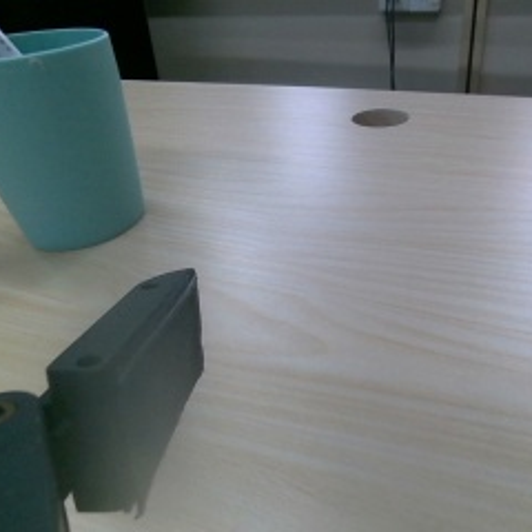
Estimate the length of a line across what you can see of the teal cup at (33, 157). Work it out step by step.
Real size: about 9.7 cm
Edges: (14, 59), (51, 248)
Apparent size = sqrt((51 - 14)^2 + (248 - 59)^2) = 193 px
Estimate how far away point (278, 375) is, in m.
0.180
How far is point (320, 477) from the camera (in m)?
0.145
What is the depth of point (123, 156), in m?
0.261
